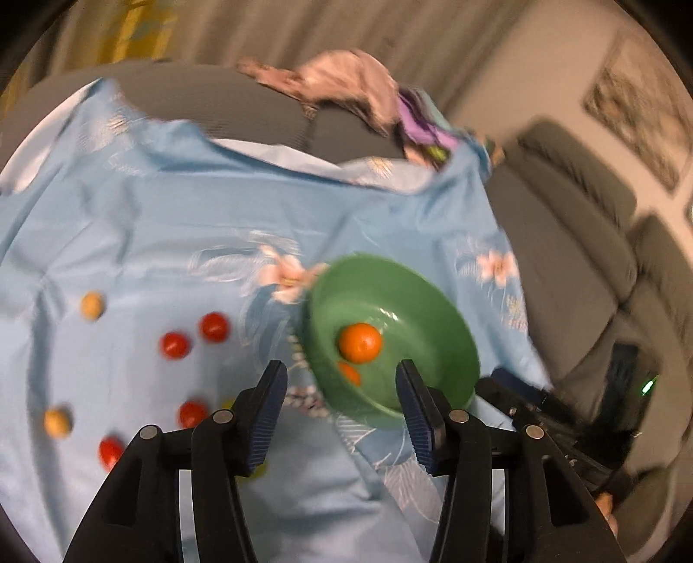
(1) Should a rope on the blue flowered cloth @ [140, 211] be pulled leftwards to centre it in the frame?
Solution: no
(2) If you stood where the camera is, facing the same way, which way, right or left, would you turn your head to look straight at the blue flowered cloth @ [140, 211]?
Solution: left
